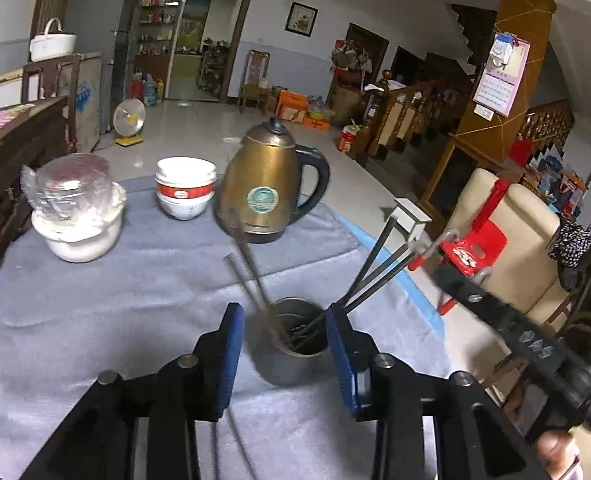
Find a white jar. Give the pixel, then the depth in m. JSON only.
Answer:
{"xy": [79, 230], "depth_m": 0.307}

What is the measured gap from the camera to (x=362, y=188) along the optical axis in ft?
8.366

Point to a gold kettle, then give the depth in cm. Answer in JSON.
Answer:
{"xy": [268, 186], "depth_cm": 47.0}

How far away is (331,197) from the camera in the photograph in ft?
7.232

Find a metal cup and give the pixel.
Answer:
(295, 345)

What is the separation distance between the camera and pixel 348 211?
2.093 metres

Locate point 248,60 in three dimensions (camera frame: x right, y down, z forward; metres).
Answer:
(-0.728, -2.919, 3.643)

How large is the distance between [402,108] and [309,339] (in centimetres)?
335.8

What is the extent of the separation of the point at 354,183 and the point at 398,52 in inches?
157.11

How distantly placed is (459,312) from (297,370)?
1689mm

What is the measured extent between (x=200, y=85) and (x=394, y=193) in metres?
3.800

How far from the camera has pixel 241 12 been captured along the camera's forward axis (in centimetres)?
306.9

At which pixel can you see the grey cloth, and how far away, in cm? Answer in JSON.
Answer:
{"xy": [116, 292], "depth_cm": 34.7}

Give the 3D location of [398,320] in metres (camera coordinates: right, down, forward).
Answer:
(0.196, 0.151, 0.471)

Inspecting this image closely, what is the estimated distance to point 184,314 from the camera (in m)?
0.362

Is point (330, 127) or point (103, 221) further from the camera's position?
point (330, 127)

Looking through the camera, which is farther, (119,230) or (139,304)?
(119,230)

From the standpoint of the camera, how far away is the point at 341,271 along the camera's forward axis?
540 millimetres

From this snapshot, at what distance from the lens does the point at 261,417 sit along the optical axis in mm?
279

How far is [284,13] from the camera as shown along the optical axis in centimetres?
329.2

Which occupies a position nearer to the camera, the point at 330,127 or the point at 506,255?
the point at 506,255
